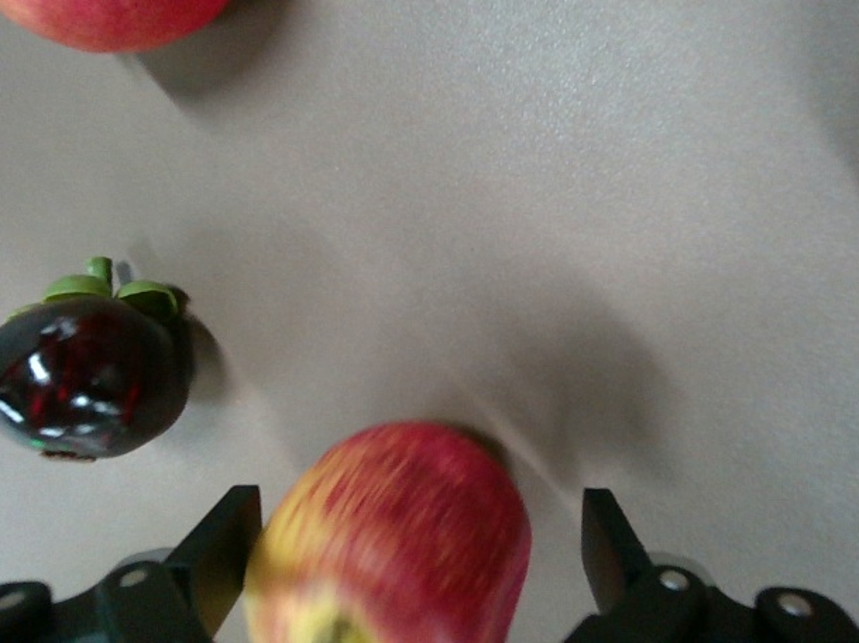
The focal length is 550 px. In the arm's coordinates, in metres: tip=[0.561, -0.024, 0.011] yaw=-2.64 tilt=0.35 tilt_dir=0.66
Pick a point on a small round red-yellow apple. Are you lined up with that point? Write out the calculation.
Small round red-yellow apple: pixel (397, 543)
Going straight down, the gripper lands at: (442, 491)
Offset right in the image ≈ 0.014 m, after correcting for the viewing angle (in raw pixels, the point is left of the landing spot)
Offset up in the image ≈ 0.020 m, after correcting for the viewing angle (in raw pixels, the point is below the landing spot)
Image right, in the arm's axes = (cos(yaw), sin(yaw)) = (cos(-2.64), sin(-2.64)) = (-0.877, -0.481)
Image up, in the arm's axes = (-sin(yaw), cos(yaw)) = (0.481, -0.877)
Move = offset right × image right + offset up × image up = 0.014 × (-0.877, -0.481) + 0.020 × (0.481, -0.877) = (-0.003, -0.024) m
New position = tip + move = (0.561, -0.024) + (-0.003, -0.024) = (0.558, -0.048) m
Length of the move = √((-0.003)² + (-0.024)²) = 0.024 m
Lined up (within 0.02 m)? 0.024 ≥ 0.02, so no
